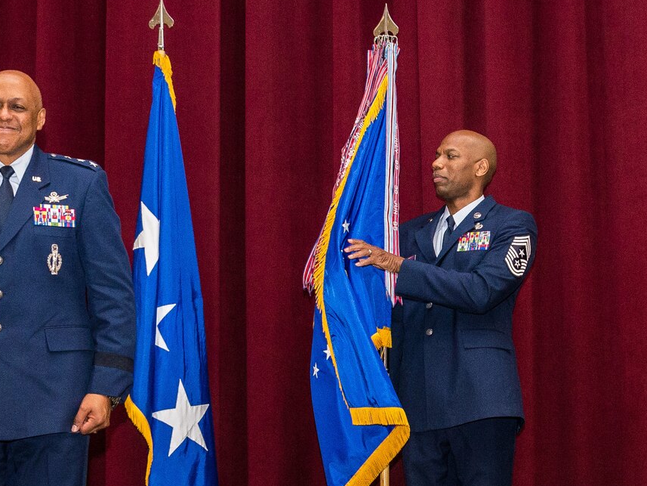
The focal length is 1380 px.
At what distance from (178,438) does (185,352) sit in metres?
0.29

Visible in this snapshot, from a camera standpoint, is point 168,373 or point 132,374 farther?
point 168,373

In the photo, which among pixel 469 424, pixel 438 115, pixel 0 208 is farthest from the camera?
pixel 438 115

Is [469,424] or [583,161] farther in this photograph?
[583,161]

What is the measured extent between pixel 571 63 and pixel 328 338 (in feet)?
4.86

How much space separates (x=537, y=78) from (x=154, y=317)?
175cm

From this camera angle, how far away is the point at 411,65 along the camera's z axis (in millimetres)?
5198

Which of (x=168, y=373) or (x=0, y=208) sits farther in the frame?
(x=168, y=373)

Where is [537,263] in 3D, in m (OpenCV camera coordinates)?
(0.79, 0.08, 5.09)

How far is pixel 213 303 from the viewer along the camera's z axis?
5075 millimetres

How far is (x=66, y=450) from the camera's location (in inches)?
134

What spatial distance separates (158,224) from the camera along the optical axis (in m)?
4.68

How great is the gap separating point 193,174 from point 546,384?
1.51 m

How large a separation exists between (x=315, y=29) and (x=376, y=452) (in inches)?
68.2

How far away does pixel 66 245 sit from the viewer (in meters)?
3.49

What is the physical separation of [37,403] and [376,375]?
132 cm

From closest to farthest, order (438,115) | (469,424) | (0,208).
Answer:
1. (0,208)
2. (469,424)
3. (438,115)

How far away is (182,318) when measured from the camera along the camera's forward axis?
182 inches

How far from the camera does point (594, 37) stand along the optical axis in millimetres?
5223

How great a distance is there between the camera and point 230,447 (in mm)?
5037

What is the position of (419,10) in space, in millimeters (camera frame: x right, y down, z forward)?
(358, -866, 5158)

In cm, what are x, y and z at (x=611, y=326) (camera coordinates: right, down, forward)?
(104, 30, 500)

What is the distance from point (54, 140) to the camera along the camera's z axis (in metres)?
5.26
